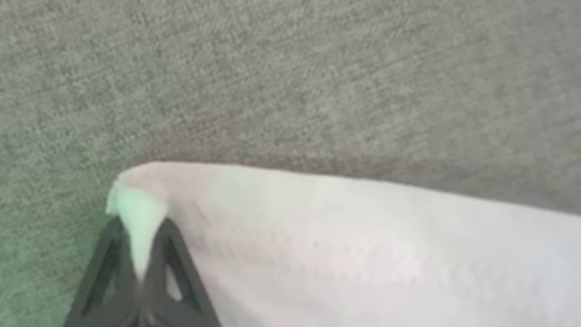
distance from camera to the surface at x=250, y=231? 9.9 cm
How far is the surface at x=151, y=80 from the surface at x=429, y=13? 5.7 cm
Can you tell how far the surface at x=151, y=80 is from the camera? 10.1 cm
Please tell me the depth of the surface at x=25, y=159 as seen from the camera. 9.2 cm
